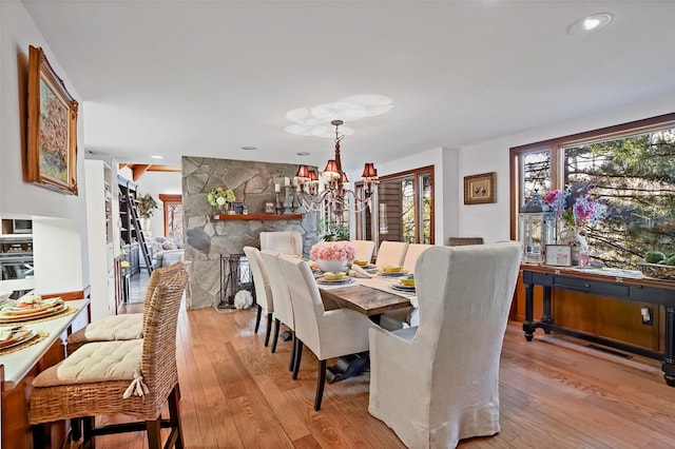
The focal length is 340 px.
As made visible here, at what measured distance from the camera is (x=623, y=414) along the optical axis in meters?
2.13

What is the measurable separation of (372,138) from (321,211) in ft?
9.81

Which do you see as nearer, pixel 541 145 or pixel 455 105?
pixel 455 105

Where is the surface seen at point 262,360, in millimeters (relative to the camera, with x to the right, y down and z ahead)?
(-681, 1234, 3051)

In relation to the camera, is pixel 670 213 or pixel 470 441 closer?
pixel 470 441

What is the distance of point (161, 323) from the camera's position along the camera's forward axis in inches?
58.2

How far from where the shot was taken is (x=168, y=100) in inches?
109

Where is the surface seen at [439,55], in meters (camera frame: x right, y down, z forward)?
(0.62, -1.03, 2.06)

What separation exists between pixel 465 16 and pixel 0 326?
8.96 feet

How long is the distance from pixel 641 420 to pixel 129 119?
4.61 meters

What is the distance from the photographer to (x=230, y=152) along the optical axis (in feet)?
15.9

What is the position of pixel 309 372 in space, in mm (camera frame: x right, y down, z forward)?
(-234, 1239, 2822)

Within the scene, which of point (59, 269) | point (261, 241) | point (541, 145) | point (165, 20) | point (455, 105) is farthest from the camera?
point (261, 241)

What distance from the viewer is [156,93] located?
2602 millimetres

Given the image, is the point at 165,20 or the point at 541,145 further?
the point at 541,145

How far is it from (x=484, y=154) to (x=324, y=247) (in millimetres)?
2705

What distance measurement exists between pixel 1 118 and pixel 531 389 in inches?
133

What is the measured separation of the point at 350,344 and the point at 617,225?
301cm

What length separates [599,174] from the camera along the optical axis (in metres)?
3.47

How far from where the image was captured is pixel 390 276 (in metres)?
3.01

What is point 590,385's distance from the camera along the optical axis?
251cm

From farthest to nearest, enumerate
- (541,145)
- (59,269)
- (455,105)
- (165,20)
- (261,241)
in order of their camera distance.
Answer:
(261,241)
(541,145)
(455,105)
(59,269)
(165,20)

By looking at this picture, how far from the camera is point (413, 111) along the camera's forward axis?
10.1 feet
